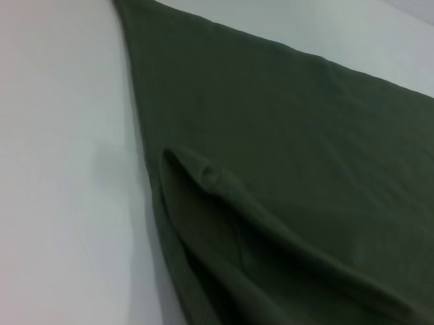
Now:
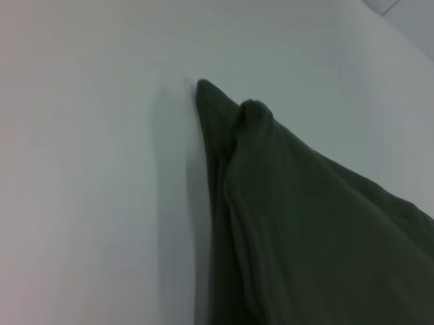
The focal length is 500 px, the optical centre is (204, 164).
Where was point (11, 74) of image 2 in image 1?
out of view
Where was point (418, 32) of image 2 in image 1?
out of view
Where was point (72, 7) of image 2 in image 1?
out of view
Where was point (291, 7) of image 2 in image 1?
[245, 19]
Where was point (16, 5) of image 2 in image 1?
out of view
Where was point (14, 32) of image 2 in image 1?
out of view
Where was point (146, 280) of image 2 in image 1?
out of view
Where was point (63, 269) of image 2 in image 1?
out of view
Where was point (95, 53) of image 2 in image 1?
[2, 160]
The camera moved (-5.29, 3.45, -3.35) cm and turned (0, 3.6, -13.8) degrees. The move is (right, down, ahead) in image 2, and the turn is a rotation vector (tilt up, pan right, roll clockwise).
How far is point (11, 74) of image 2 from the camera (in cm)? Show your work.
Match in image 1: out of view, so can't triangulate
Estimated depth ≈ 23.1 cm
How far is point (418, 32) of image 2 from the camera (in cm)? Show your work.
Match in image 1: out of view, so can't triangulate
Estimated depth ≈ 94.1 cm
